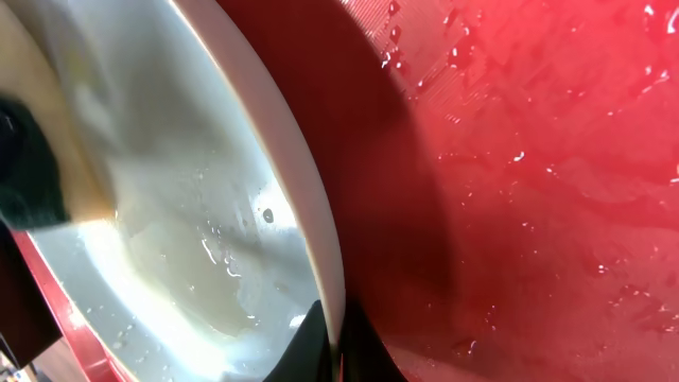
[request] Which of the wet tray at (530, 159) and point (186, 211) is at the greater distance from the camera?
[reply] point (186, 211)
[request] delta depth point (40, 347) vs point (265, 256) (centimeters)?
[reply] 16.5 cm
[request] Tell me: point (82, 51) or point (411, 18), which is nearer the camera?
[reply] point (411, 18)
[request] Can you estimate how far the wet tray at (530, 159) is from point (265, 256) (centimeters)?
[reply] 6.9 cm
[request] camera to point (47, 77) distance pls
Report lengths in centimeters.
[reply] 11.7 cm
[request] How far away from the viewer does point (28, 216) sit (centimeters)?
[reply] 12.0 cm
